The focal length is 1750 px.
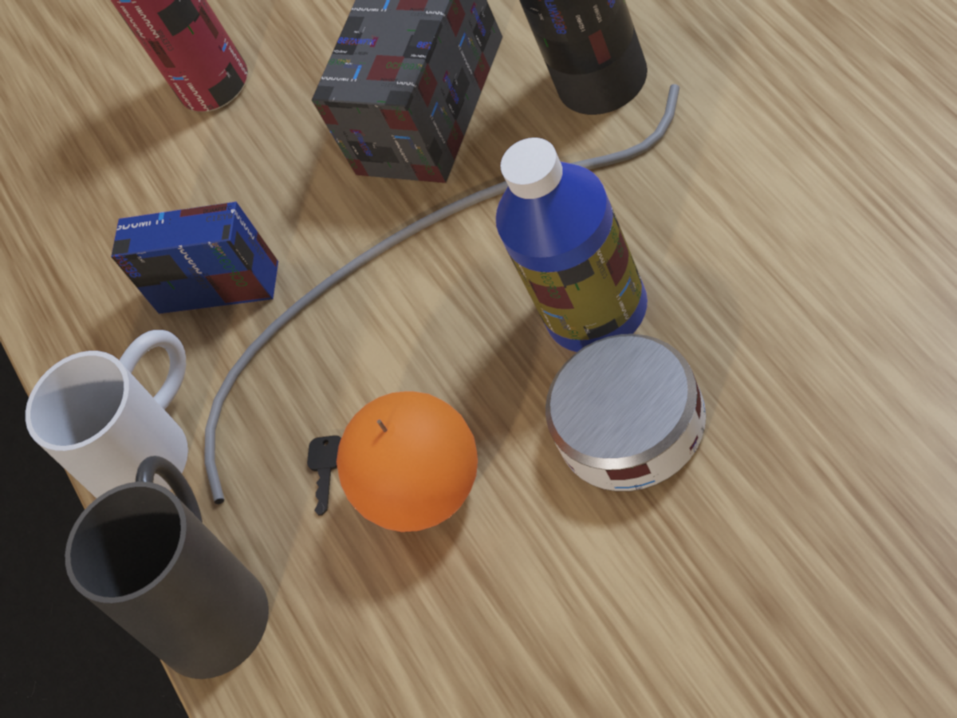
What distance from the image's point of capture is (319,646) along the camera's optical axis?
38.24 inches

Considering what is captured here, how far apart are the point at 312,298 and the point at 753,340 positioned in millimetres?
282

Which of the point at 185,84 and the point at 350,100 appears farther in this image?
the point at 185,84

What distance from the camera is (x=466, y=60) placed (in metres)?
1.122

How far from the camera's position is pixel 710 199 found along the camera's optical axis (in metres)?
1.048

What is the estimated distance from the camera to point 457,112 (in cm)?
111.9

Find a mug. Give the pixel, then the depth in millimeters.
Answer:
(194, 590), 918 millimeters

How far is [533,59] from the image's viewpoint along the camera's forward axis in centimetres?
115.0

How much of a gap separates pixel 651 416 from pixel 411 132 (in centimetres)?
25.6

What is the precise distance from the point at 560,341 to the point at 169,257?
0.250 m

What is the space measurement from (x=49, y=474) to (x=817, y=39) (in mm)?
1191

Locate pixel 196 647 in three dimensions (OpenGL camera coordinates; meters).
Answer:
(-0.153, -0.157, -0.949)

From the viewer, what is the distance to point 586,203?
36.70 inches

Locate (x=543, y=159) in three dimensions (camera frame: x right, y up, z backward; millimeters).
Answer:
(34, 104, -913)

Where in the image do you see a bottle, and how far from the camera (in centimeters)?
(568,247), 93.2 centimeters

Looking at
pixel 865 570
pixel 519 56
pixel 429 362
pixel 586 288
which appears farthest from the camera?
pixel 519 56

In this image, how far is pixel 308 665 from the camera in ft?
3.173

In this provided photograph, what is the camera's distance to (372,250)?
109.9 centimetres

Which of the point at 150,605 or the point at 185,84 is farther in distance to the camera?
the point at 185,84
